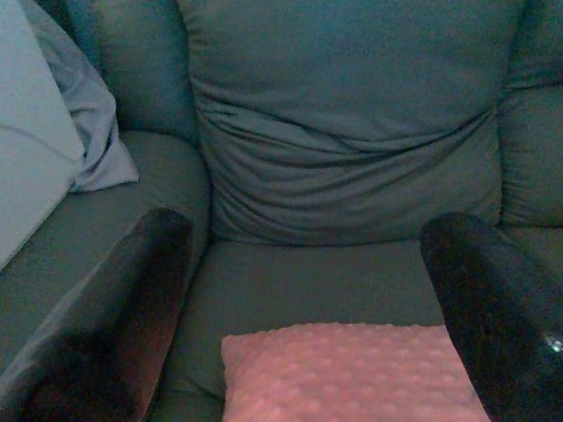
(1) The spot at (266,379) or the spot at (230,16), farther from camera?
Solution: The spot at (230,16).
(2) Looking at this photo, what's the depth of the spot at (389,134)? No need to be exact.
Solution: Approximately 51 cm.
(3) Is the spot at (81,83) in excess of 67 cm from the lens?
Solution: No.
(4) The spot at (418,141) and the spot at (81,83): distance? No need to be exact.
Solution: Approximately 49 cm.
(5) How far is the spot at (389,134) from the spot at (230,16)? No need to be exact.
Solution: Approximately 27 cm.
(6) Could you check if the spot at (255,296) is closer to the camera than 20 cm?
Solution: No.
